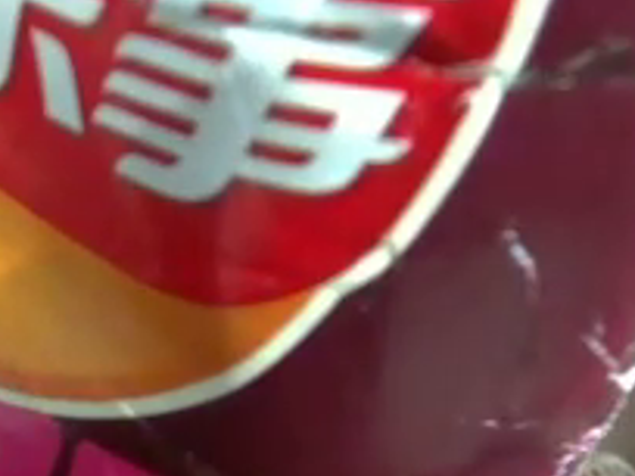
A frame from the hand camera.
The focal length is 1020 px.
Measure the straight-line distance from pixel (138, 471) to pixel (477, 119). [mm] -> I get 28 millimetres.
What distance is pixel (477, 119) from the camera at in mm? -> About 49 millimetres.
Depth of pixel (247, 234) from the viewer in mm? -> I'd estimate 51 millimetres.
